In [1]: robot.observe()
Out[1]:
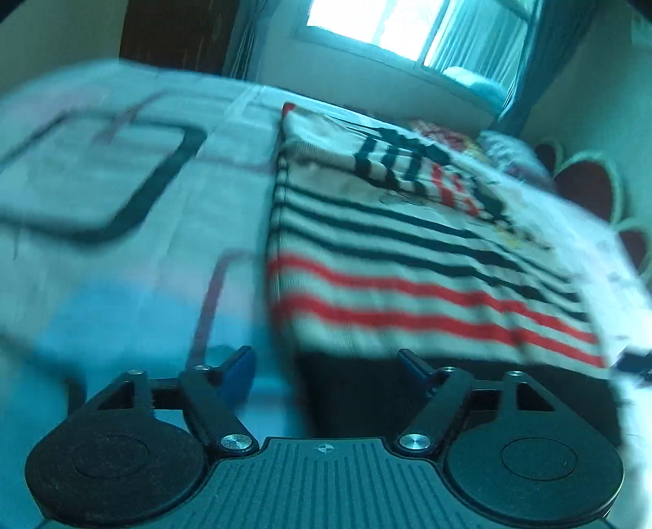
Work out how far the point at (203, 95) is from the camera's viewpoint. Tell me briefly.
That's 39.3cm.
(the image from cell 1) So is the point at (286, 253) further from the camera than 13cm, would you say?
yes
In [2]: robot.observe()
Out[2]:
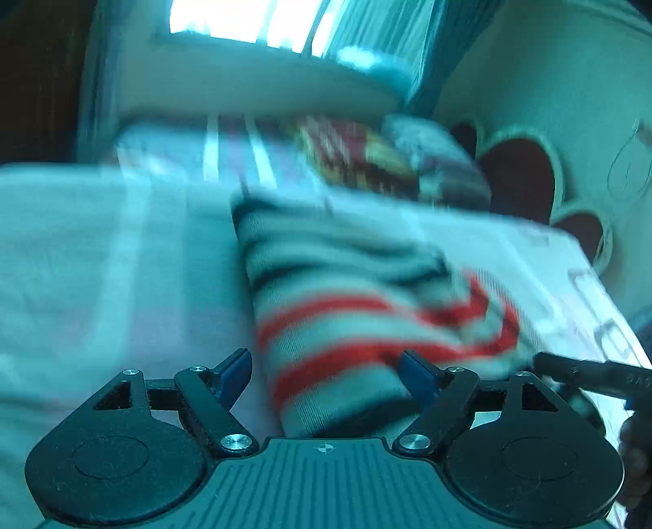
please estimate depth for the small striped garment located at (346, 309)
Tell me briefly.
It's roughly 18.3cm from the lens.
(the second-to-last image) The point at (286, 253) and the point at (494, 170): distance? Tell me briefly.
Estimated: 67.0cm.
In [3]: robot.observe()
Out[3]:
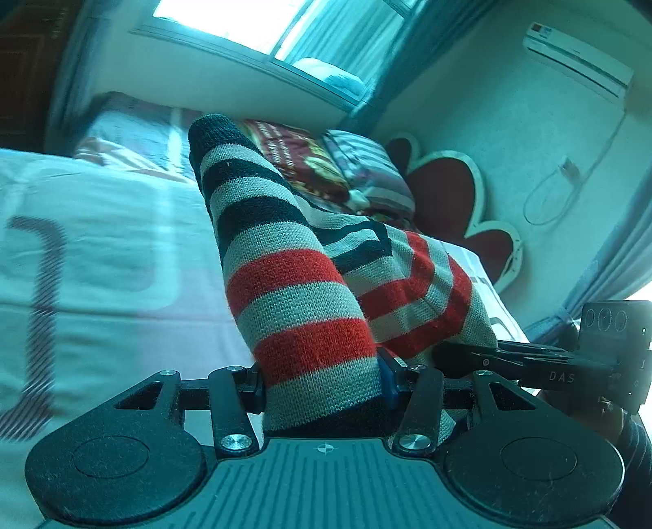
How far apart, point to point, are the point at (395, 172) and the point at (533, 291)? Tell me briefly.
109.8cm
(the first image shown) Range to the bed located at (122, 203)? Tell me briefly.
About 19.1cm.
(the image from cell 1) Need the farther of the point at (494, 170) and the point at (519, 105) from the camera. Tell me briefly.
The point at (519, 105) is further.
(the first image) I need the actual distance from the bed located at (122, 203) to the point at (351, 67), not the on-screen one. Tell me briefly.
Straight line: 192.6cm.
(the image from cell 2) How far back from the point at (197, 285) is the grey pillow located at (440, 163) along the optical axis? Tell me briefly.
Estimated 108.3cm.
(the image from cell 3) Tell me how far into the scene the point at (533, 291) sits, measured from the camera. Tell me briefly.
145.2cm, roughly.
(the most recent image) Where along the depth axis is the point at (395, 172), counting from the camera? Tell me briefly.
176.0cm from the camera.
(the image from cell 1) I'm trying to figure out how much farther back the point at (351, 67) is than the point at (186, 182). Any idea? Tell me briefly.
133.5cm behind.
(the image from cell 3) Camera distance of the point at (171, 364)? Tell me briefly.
It's roughly 26.9cm from the lens.
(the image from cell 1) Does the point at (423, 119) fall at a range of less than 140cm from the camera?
no
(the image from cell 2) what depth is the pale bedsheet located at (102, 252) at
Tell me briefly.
The depth is 20.5cm.
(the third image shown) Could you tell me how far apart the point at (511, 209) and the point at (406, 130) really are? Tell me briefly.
I'd say 104.8cm.
